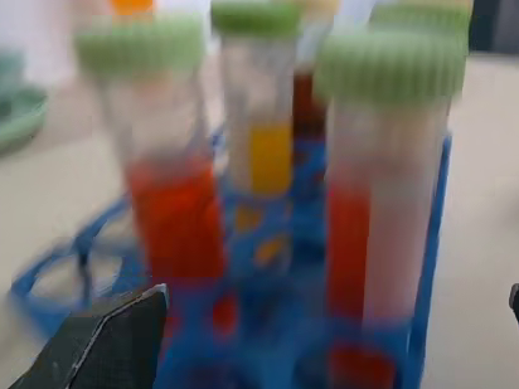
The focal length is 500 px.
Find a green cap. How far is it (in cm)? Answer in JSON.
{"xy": [387, 67], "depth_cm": 9.5}
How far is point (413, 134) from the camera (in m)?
0.104
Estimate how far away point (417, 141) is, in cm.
10.5
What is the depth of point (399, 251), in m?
0.122
